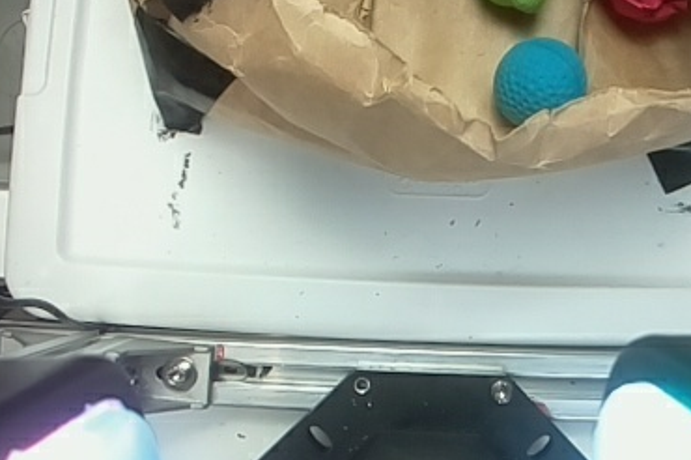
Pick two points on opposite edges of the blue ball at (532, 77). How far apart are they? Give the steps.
Real span ≈ 3.8 cm
Edges: (495, 93), (580, 58)
Span in pixels = √((580 - 495)² + (93 - 58)²) = 92 px
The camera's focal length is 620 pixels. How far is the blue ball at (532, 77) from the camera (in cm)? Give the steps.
Distance from the camera = focal length · real span / span in pixels = 620 · 3.8 / 92 = 25.6 cm
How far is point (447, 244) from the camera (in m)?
0.288
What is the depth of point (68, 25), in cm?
30.7
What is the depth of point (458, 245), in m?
0.288
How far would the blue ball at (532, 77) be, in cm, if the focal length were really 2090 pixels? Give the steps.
Distance from the camera = focal length · real span / span in pixels = 2090 · 3.8 / 92 = 86.3 cm
